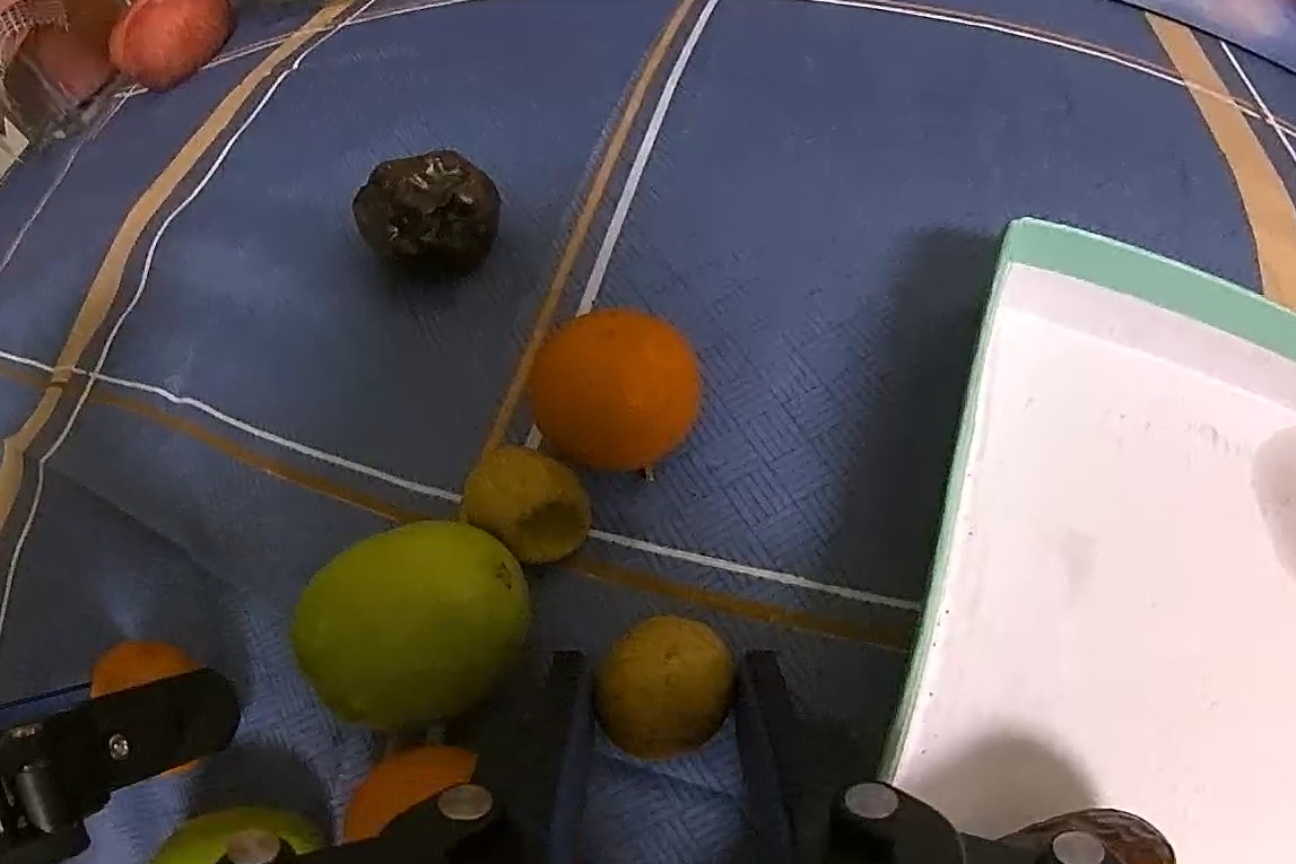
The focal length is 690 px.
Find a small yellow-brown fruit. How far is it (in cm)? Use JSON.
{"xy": [663, 687], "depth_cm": 11.0}
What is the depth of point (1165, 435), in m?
0.131
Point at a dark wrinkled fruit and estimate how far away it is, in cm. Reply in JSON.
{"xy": [426, 210], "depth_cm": 16.1}
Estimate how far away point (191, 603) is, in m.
0.156
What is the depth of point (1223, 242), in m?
0.143
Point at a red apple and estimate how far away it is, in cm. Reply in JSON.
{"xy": [170, 32], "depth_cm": 27.1}
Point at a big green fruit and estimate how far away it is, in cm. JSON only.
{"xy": [409, 622], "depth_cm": 11.1}
